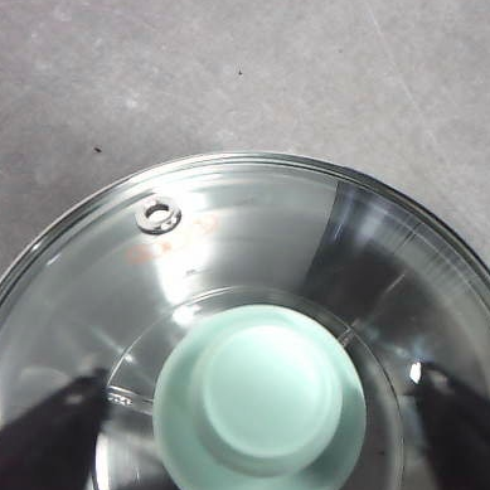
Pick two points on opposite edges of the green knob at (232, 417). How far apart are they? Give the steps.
True size ≈ 4.8 cm
Endpoints: (153, 417), (365, 417)
Apparent size = 365 - 153 = 212 px
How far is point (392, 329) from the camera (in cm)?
17.5
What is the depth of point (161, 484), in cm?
16.5
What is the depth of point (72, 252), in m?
0.167
